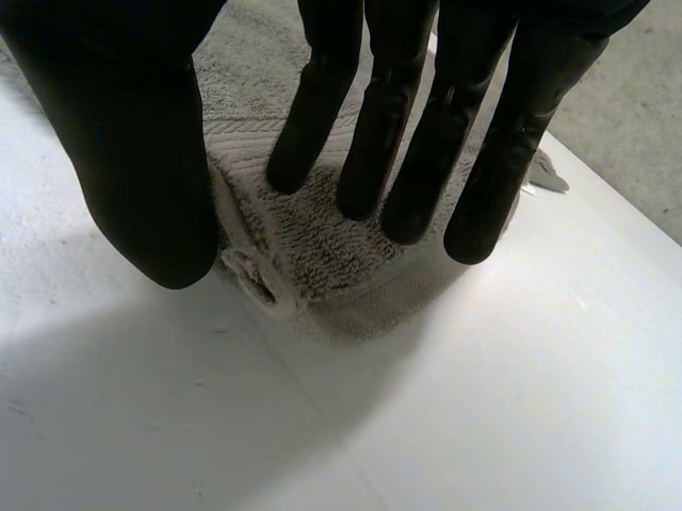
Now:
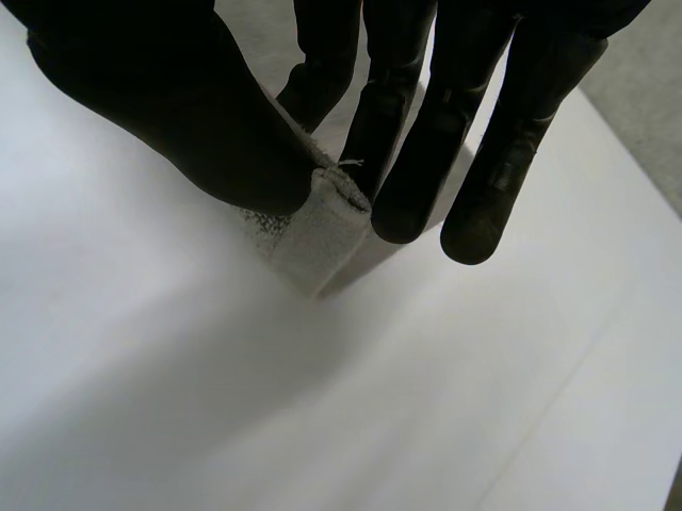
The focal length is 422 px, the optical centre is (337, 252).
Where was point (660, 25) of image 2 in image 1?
[660, 75]
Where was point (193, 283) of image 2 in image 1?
out of view
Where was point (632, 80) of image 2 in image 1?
[640, 140]
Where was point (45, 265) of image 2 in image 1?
out of view
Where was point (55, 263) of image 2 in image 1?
out of view
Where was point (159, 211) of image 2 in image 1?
out of view
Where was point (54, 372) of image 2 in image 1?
out of view
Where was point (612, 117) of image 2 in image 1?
[624, 185]
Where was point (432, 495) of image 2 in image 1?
out of view
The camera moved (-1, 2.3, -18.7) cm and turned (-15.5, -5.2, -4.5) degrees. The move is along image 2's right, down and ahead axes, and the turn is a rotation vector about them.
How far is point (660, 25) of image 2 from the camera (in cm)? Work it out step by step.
Same point in image 1: (660, 75)
Lens distortion: small
Corrected for the turn = (660, 75) rotated by (15.5, 5.2, 4.5) degrees = (813, -69)
Parallax in x = 813 − 660 = 153 px
Pixels from centre = 813 − 337 = 476 px
Depth = (focal length × move right − pixels from centre × move ahead) ÷ parallax = (422 × (-1) − 476 × (-18.7)) ÷ 153 = (-422 − (-8901.2)) ÷ 153 = 8479.2 ÷ 153 = 55.4 cm
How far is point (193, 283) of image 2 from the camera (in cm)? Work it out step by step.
Same point in image 1: out of view, so can't triangulate
Depth ≈ 23.3 cm
